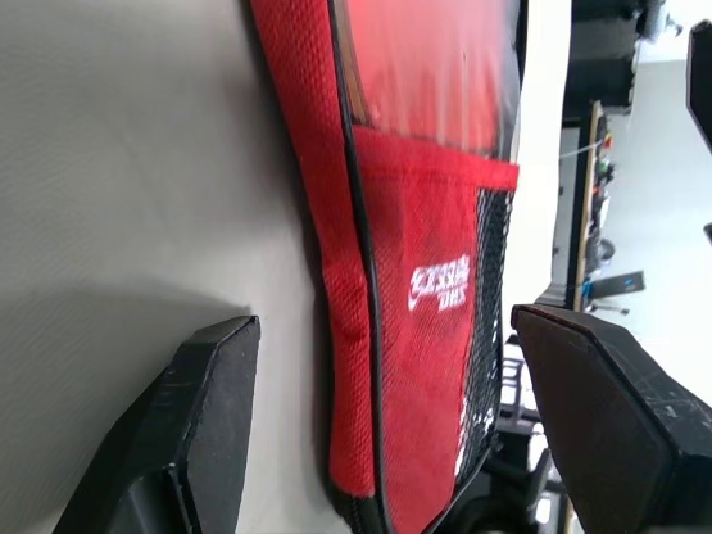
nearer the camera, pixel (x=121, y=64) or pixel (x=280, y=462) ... pixel (x=121, y=64)
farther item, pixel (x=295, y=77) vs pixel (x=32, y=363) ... pixel (x=295, y=77)
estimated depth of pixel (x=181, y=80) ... 86 millimetres
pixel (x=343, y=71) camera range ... 98 millimetres
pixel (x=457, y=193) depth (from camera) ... 157 millimetres
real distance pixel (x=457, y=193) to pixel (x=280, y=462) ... 93 millimetres
